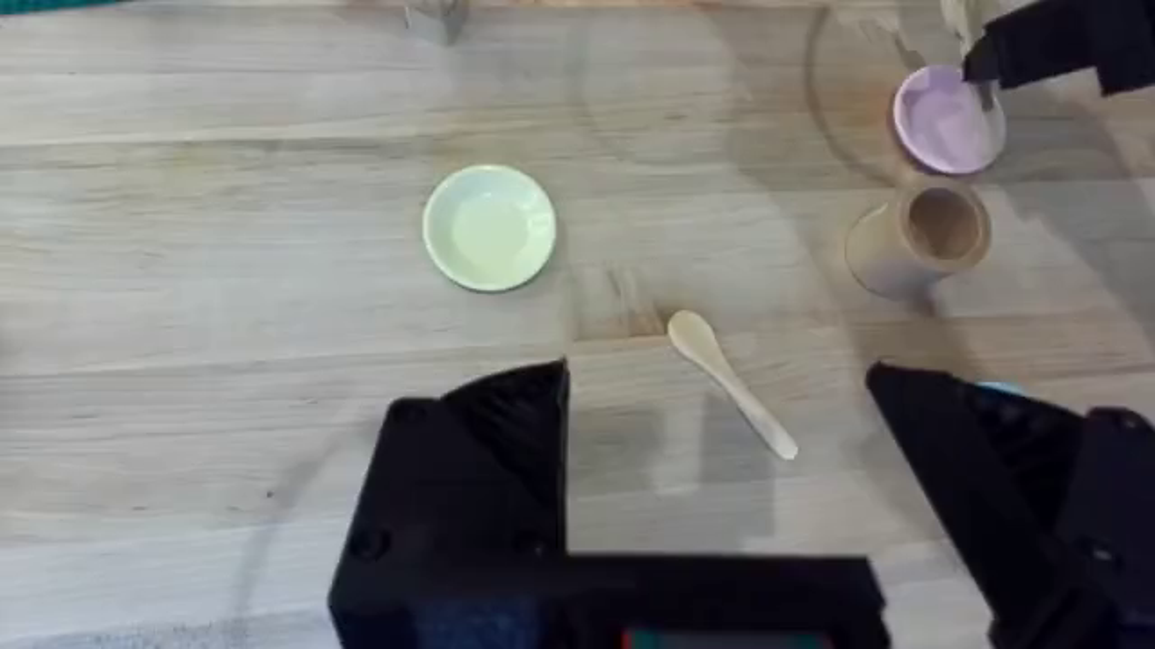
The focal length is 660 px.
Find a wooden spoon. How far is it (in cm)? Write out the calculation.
Pixel: (729, 381)
Edge pixels: (672, 316), (796, 445)
Size in the image = √((796 - 672)² + (445 - 316)²) = 179 px
True size ≈ 10.9 cm
Depth = focal length × true size / size in the image = 660 × 10.9 / 179 = 40.2 cm
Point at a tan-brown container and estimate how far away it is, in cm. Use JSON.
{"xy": [921, 238], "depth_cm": 40.8}
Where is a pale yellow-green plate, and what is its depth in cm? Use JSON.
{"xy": [488, 228], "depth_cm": 40.4}
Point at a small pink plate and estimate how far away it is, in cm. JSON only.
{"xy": [941, 119], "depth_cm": 44.9}
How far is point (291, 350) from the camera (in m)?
0.381
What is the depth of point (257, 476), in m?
0.366
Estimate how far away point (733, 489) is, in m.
0.393
